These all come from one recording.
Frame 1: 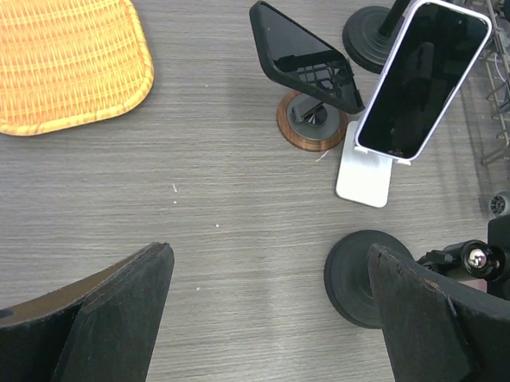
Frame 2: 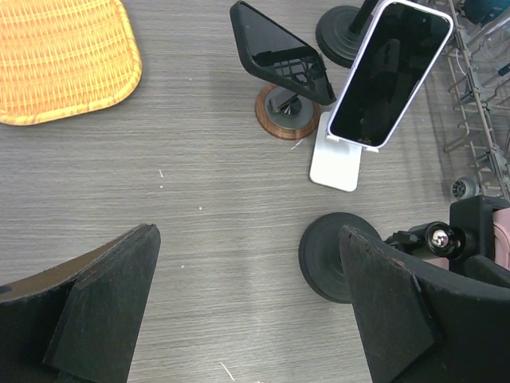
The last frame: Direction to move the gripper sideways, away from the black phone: left.
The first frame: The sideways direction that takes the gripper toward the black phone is right.
